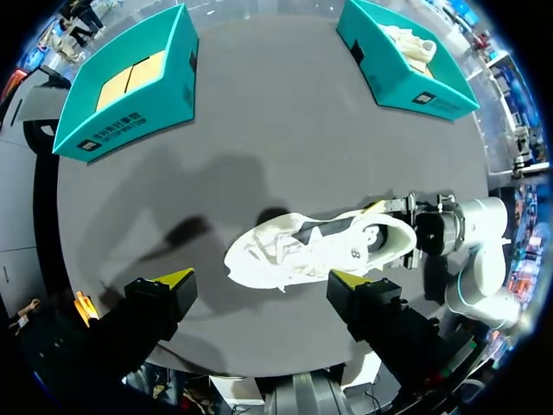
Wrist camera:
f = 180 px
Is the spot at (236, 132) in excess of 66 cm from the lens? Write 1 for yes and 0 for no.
0

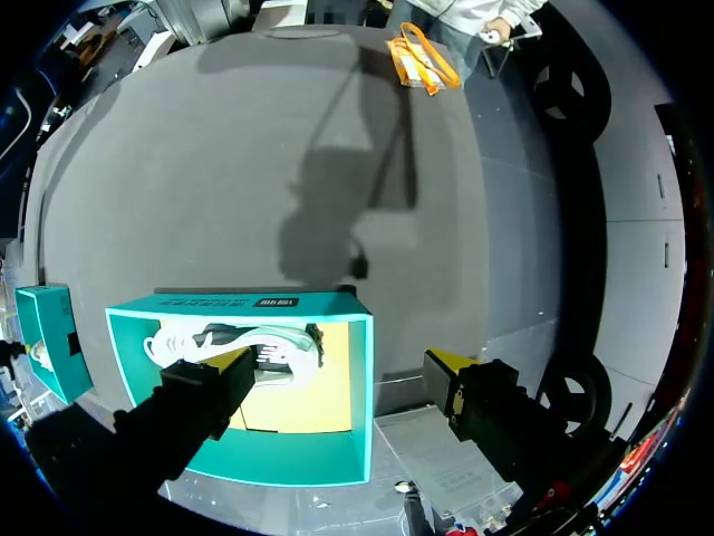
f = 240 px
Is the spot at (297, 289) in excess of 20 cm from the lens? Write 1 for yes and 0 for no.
1

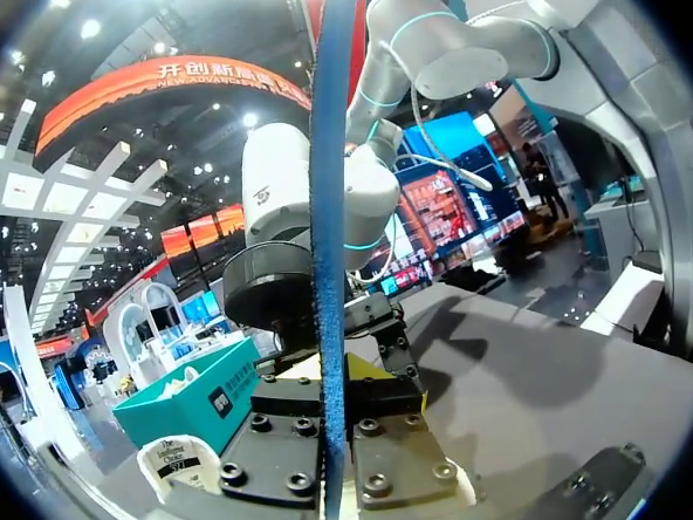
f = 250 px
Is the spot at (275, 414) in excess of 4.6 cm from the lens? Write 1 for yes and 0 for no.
1

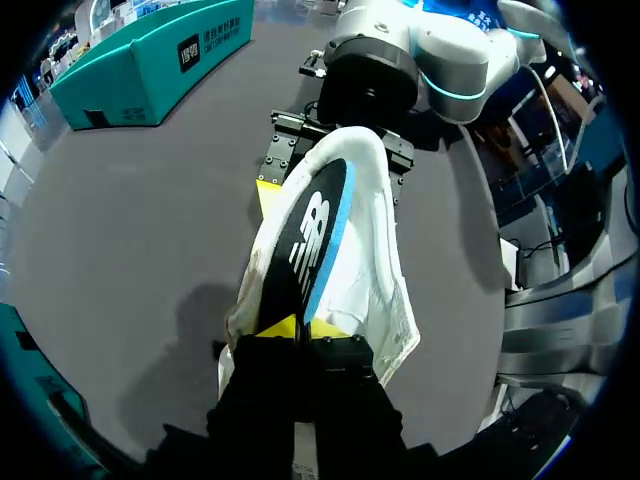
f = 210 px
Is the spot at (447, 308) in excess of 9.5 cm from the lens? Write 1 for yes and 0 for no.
1

